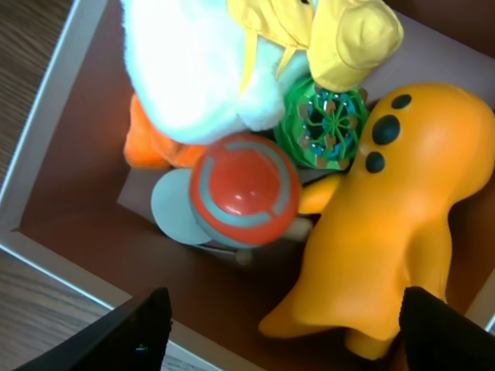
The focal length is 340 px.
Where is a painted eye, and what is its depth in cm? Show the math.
Pixel: (387, 127)
Edges: (386, 115), (386, 143)
Apparent span = 143 - 115 = 28 px
True span: about 1.3 cm
Depth = focal length * true span / apparent span = 340 * 1.3 / 28 = 15.8 cm
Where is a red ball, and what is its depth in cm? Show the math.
Pixel: (244, 178)
Edges: (244, 134), (244, 246)
Apparent span = 246 - 134 = 112 px
True span: about 5.4 cm
Depth = focal length * true span / apparent span = 340 * 5.4 / 112 = 16.4 cm
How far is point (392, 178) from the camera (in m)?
0.147
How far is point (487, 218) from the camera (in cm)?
15.0
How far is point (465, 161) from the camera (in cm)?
14.2
